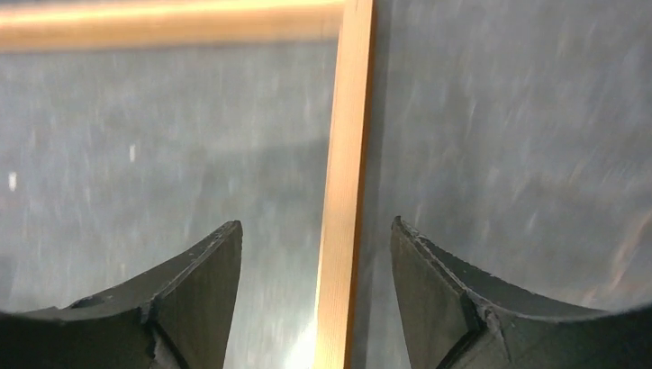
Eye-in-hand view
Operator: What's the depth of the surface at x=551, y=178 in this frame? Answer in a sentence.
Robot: It's 189 mm away.
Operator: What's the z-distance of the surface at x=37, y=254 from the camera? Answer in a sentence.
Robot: I'd estimate 251 mm.
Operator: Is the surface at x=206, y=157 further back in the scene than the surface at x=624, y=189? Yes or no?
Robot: yes
